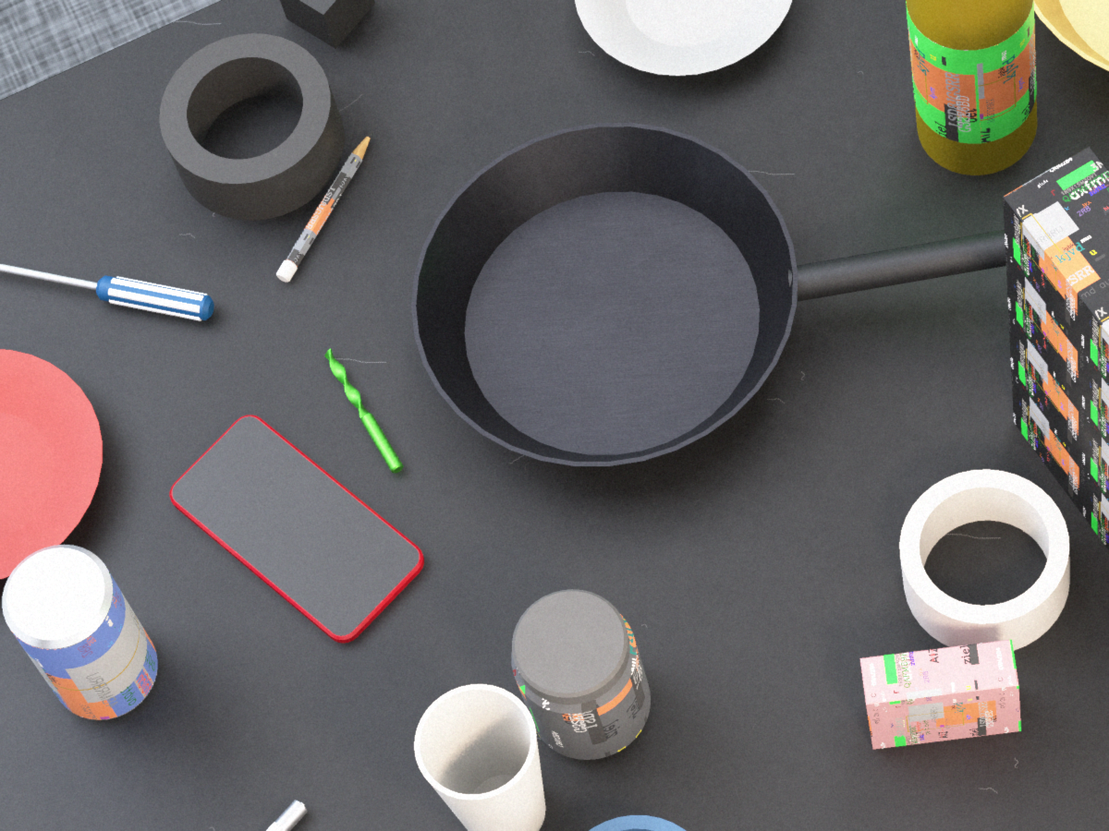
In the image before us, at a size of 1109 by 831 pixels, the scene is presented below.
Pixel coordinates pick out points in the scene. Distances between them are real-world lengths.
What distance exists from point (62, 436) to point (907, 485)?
530 millimetres

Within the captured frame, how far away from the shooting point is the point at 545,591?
2211 millimetres

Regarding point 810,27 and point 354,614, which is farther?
point 810,27

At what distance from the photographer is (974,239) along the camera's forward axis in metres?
2.204

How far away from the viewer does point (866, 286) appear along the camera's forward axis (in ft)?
7.299

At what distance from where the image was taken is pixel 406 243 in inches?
91.75

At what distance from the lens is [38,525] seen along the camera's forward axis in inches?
89.27

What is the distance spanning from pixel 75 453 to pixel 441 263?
25.8cm

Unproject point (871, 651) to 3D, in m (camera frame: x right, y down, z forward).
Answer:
(0.189, 0.140, 2.165)

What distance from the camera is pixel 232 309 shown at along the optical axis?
2.326 meters

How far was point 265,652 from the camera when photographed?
2218mm

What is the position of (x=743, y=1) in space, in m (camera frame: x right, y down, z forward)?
(0.123, -0.270, 2.371)

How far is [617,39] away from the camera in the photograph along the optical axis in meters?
2.359

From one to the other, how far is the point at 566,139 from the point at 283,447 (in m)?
0.264

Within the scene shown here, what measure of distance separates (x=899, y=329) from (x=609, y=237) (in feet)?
0.640

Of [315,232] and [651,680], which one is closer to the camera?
[651,680]
